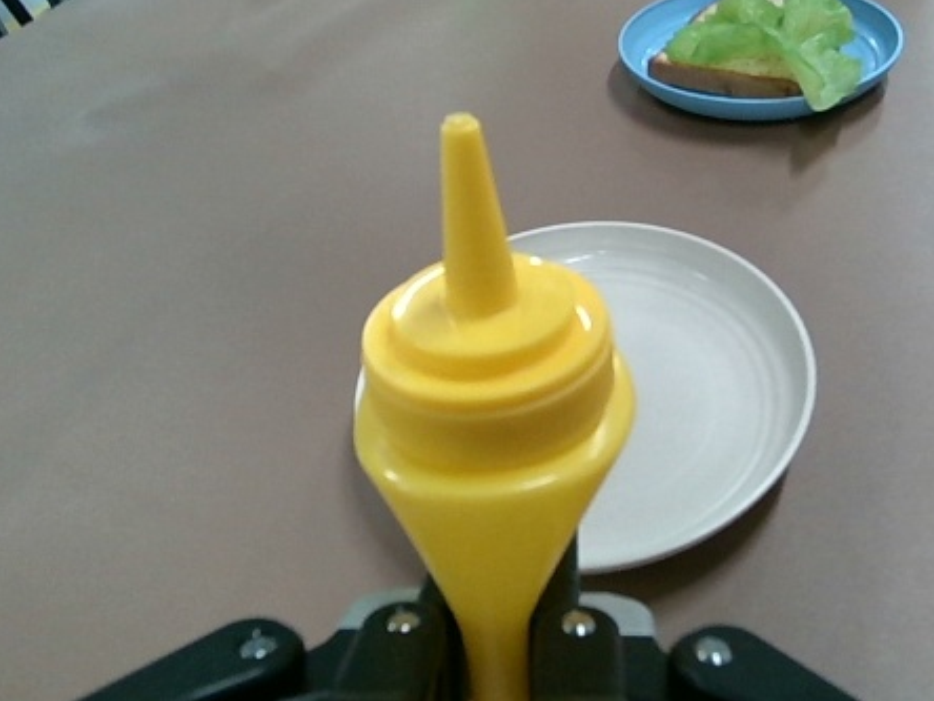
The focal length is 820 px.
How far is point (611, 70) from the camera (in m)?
0.620
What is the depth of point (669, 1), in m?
0.644
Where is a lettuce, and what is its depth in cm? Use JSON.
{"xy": [754, 34], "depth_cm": 54.9}
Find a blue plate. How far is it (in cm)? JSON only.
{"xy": [880, 38], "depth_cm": 57.2}
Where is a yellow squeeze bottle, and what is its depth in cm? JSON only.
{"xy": [495, 407], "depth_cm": 10.9}
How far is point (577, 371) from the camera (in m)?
0.112
